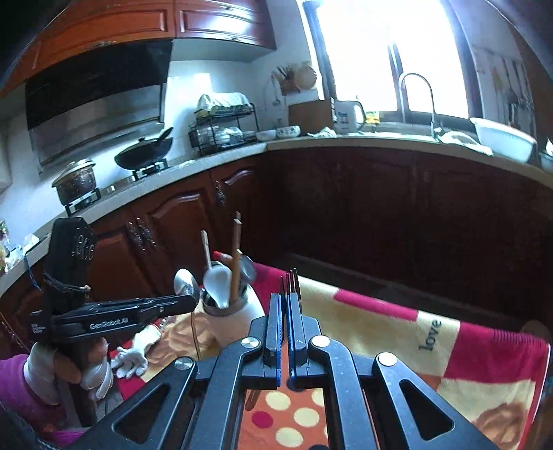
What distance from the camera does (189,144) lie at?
50.92 inches

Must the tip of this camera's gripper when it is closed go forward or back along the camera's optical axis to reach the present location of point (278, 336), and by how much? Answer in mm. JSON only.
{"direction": "back", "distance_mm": 46}

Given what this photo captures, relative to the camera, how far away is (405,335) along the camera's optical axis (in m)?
0.283

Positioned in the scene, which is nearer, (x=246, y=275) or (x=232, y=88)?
(x=246, y=275)

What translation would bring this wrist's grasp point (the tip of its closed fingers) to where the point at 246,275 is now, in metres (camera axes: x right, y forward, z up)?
(-0.047, 0.183, -0.008)

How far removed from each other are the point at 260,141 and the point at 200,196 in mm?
755

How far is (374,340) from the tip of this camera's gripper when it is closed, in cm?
27.2

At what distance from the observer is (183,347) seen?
1.246 ft

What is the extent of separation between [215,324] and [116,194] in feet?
2.110

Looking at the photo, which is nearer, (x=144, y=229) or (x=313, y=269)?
(x=144, y=229)

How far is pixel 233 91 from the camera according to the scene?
1.413 m

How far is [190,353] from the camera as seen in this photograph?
0.365 meters

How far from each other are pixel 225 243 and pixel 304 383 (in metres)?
1.061

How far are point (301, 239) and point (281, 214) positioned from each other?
0.196 m

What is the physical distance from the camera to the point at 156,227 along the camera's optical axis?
2.545 ft

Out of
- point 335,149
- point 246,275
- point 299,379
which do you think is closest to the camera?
point 299,379

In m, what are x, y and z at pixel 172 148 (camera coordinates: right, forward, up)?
(-0.711, 1.214, 0.652)

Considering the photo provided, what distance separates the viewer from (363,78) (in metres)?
1.075

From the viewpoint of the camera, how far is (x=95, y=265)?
1.938 ft

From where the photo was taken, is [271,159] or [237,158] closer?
[237,158]

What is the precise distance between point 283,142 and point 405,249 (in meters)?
0.823

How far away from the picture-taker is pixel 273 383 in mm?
66

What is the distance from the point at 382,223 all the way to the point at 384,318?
714 millimetres

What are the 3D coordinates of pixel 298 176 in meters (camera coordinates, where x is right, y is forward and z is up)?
(0.107, 1.097, 0.368)

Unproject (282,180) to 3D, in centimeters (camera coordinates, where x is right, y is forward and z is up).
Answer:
(2.4, 117.4, 36.8)

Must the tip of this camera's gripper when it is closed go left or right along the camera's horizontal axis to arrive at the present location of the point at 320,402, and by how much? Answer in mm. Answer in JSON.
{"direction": "right", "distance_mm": 64}

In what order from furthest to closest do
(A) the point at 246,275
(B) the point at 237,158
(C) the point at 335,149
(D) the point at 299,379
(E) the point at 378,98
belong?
(E) the point at 378,98
(B) the point at 237,158
(C) the point at 335,149
(A) the point at 246,275
(D) the point at 299,379
